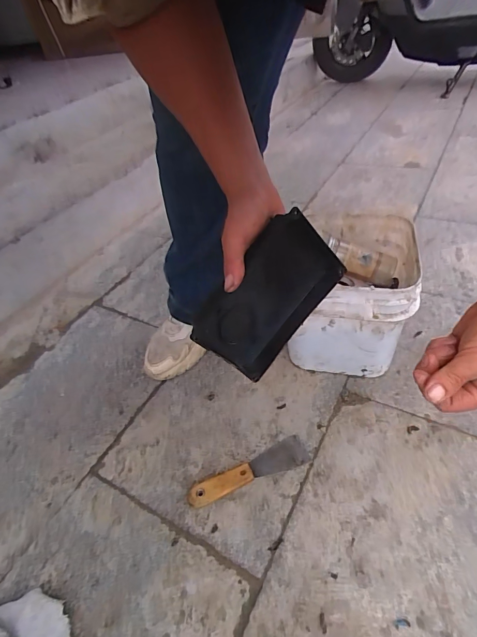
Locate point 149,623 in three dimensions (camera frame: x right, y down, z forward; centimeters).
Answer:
(-10.6, 36.1, 43.2)

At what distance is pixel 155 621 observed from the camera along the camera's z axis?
0.43m

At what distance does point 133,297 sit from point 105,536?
1.671 ft

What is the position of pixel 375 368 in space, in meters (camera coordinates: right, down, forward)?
(0.227, 0.084, 0.605)

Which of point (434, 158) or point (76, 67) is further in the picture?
point (76, 67)

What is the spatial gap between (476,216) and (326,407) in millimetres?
694

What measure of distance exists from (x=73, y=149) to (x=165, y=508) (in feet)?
4.00

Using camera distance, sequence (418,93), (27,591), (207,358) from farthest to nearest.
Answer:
1. (418,93)
2. (207,358)
3. (27,591)

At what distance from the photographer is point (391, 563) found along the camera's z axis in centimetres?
43.8

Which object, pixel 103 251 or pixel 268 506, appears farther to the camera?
pixel 103 251

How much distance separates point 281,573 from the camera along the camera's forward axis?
446mm

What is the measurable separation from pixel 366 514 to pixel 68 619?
1.271 ft

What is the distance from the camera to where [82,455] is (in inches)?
23.79

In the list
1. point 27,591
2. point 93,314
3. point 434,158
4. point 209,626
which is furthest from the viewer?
point 434,158

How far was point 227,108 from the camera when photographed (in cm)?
36.2

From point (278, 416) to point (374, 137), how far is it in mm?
1296

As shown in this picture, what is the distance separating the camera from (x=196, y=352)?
696 mm

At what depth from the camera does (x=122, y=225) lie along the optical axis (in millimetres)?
1077

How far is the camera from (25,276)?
971 mm

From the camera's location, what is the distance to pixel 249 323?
15.39 inches

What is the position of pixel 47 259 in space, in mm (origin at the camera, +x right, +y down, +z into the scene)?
(-523, -162, 1001)

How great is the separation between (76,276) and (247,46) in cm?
74.3

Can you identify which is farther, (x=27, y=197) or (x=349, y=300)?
(x=27, y=197)
